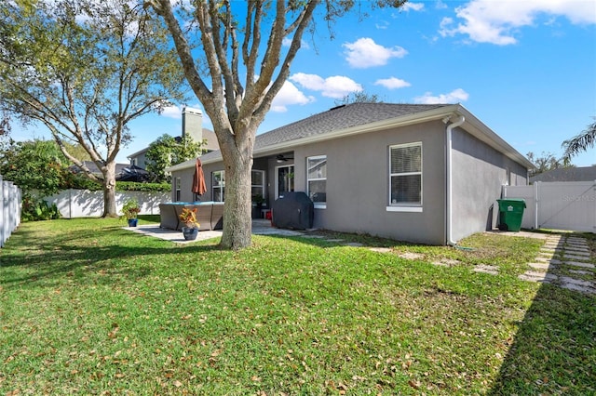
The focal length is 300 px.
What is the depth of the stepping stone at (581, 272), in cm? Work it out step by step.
Edge pixels: (568, 271), (593, 273)
Real span ≈ 39.8 cm
Span in the image = sqrt((593 - 568)^2 + (273 - 271)^2) = 25 px
Depth = focal length * real span / span in the image = 300 * 39.8 / 25 = 477.6 cm
